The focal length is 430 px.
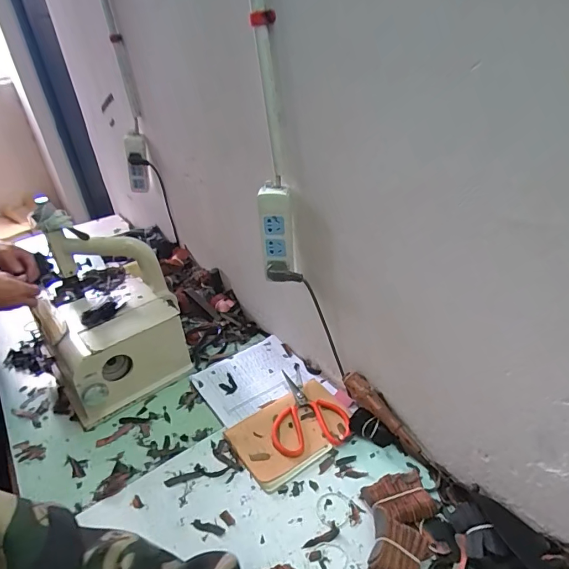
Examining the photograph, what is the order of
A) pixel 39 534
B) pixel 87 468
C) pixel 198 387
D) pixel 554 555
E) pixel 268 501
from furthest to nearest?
pixel 198 387 > pixel 87 468 > pixel 268 501 > pixel 554 555 > pixel 39 534

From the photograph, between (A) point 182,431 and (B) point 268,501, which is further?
(A) point 182,431

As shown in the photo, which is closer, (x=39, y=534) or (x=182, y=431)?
(x=39, y=534)

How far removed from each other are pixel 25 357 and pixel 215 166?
0.610 meters

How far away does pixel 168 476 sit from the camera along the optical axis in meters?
0.685

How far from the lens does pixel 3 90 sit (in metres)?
2.239

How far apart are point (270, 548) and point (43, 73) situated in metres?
1.924

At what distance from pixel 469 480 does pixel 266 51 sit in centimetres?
68.4

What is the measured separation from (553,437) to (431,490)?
0.752 feet

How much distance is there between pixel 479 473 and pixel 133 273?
80.5cm

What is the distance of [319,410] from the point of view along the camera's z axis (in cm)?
75.9

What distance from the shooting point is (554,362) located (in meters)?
0.437

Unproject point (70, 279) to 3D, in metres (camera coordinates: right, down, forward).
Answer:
(-0.480, -0.012, 0.956)

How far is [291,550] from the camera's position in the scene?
57.7 centimetres

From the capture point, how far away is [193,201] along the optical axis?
42.93 inches

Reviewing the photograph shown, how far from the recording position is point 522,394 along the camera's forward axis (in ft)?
1.579

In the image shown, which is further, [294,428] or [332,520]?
[294,428]

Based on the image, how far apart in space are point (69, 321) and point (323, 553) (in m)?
0.647

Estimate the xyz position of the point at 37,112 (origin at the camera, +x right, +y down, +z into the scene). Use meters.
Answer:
(-1.239, -0.860, 2.133)

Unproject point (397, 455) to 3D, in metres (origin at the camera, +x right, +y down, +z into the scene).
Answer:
(0.181, 0.275, 0.684)

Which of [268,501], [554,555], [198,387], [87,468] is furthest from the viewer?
[198,387]

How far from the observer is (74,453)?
0.745m

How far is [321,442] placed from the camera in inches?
28.09
